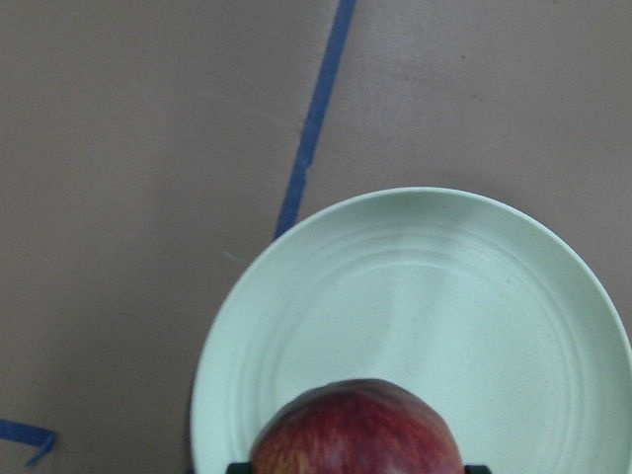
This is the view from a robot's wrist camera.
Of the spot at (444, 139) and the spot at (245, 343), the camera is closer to the spot at (245, 343).
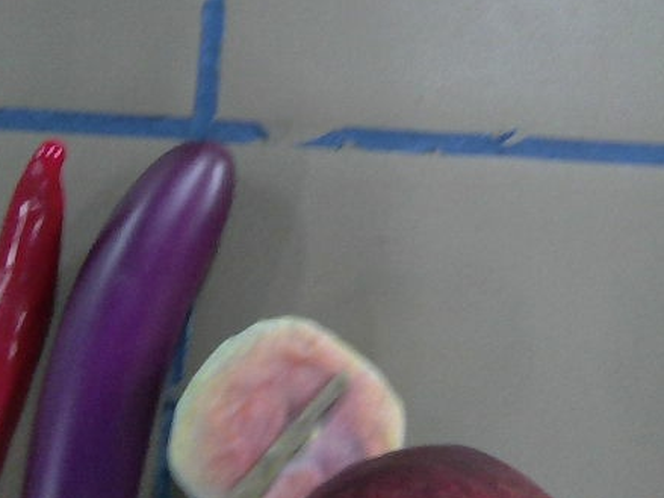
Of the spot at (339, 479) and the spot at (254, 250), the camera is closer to the spot at (339, 479).
